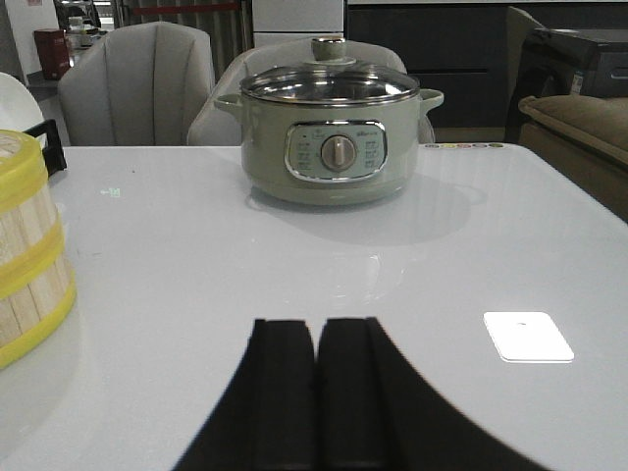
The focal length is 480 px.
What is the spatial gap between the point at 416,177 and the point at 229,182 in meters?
0.281

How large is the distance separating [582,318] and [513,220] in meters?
0.196

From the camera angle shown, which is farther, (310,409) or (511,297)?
(511,297)

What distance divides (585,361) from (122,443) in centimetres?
33.8

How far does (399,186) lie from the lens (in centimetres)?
62.8

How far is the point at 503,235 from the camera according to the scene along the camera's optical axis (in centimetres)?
55.9

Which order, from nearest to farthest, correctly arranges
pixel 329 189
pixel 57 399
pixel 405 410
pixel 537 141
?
pixel 405 410
pixel 57 399
pixel 329 189
pixel 537 141

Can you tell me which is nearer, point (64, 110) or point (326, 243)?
point (326, 243)

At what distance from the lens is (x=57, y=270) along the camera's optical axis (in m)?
0.415

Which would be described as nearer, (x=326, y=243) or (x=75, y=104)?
(x=326, y=243)

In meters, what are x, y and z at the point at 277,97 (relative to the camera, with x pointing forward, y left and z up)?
(0.562, 0.039, 0.147)

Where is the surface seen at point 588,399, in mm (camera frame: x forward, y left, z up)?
(339, -193, -122)

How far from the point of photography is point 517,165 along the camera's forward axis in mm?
776

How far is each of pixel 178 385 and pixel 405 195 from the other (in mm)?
417

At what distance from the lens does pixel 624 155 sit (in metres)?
1.162

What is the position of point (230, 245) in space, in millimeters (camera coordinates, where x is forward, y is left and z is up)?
(540, 90, -24)

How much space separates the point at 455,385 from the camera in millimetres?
352

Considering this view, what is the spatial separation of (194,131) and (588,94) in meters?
1.404

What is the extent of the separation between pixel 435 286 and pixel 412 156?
0.223 meters

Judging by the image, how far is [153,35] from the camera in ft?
4.831

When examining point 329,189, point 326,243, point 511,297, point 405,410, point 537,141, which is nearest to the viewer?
point 405,410

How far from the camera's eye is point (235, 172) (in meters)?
0.756

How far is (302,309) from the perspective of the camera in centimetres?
42.8
